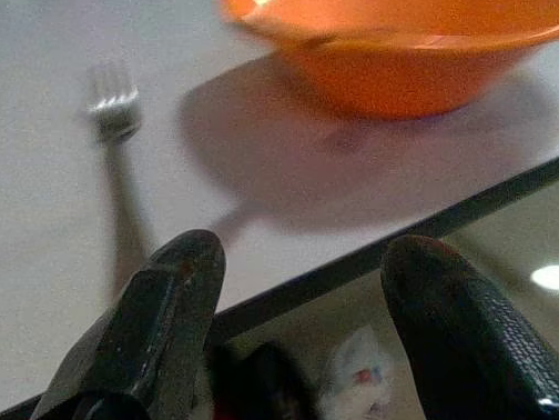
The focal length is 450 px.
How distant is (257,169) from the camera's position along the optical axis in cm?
21.2

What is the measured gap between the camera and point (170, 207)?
0.640 ft

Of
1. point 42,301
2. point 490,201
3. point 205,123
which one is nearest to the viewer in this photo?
point 42,301

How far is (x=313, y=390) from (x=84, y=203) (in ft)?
2.346

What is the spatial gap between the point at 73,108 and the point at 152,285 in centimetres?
24.0

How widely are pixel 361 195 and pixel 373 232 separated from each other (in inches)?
0.91

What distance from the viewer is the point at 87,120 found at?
0.261 meters

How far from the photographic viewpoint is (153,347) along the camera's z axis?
0.062 m

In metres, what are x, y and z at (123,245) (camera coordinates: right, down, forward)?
(-0.063, 0.014, 0.178)

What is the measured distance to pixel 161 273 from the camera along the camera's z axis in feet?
0.253

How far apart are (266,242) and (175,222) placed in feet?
0.134

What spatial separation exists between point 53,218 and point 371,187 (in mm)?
143

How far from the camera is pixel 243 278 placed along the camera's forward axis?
16.3cm

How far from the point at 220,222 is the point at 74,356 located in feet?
0.405

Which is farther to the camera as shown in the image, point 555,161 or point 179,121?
point 179,121

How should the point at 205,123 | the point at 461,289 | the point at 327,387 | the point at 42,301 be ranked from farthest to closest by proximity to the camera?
the point at 327,387 > the point at 205,123 > the point at 42,301 > the point at 461,289

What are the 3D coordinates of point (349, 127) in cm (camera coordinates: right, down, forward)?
(3.6, -4.2, 23.1)

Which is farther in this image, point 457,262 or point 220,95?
point 220,95

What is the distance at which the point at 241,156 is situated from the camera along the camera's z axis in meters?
0.220

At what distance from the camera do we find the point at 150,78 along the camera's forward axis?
0.295m

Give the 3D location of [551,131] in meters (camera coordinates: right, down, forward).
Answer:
(0.130, -0.037, 0.214)

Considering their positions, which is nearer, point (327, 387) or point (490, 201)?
point (490, 201)

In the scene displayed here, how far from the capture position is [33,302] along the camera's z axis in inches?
6.32
